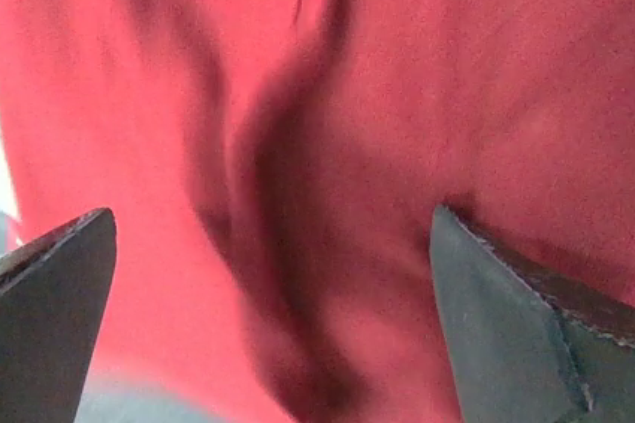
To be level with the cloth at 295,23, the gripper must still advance 0.029 m.
